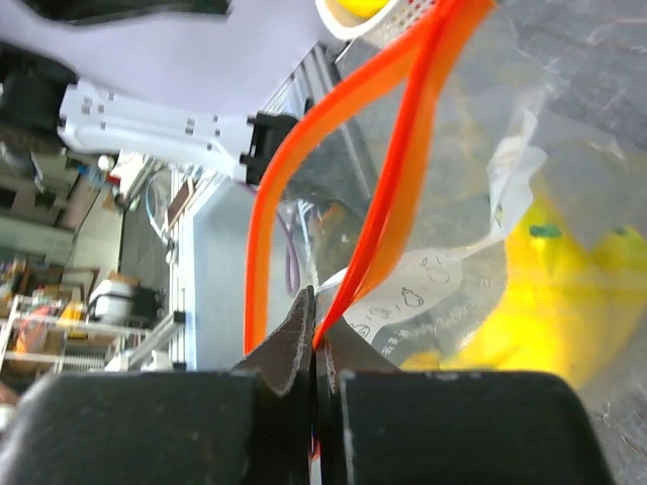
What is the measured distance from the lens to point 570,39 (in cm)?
35.5

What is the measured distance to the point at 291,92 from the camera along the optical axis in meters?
0.719

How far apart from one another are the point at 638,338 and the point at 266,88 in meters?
0.687

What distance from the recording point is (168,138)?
42.3 cm

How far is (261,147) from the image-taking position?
0.440 metres

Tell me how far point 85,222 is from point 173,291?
5.028 m

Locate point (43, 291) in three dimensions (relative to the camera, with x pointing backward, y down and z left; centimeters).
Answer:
(-470.6, 57.8, 334.2)

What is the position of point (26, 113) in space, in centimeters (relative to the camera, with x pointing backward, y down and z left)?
(-37.8, -12.6, 28.5)

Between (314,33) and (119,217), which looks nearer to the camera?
(314,33)

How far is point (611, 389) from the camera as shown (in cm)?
27.2

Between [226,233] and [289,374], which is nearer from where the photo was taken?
[289,374]

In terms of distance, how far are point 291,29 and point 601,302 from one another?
2.015ft

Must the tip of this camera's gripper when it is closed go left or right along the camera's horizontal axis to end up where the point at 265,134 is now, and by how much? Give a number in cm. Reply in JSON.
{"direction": "left", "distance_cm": 6.1}

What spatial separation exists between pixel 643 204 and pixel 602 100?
0.098m

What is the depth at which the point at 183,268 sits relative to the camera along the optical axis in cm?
88.5

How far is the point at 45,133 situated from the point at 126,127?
0.251 feet

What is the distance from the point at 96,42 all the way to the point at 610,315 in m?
0.762

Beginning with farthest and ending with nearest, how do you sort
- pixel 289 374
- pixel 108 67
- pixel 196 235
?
pixel 196 235, pixel 108 67, pixel 289 374

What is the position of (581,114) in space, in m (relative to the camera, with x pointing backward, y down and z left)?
(-0.331, -0.109, -0.220)

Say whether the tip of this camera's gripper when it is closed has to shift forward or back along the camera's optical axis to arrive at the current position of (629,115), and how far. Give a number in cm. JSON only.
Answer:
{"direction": "forward", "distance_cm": 15.6}

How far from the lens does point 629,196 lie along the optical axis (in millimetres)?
291

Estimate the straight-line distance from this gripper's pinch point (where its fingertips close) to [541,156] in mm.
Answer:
300

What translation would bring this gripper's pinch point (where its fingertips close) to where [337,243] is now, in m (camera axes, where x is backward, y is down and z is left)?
(-0.357, -0.021, -0.022)

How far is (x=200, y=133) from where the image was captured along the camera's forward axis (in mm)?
431

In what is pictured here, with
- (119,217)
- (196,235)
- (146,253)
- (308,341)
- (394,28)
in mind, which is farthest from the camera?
(119,217)

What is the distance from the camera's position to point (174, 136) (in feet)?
1.393

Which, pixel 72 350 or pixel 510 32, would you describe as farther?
pixel 72 350
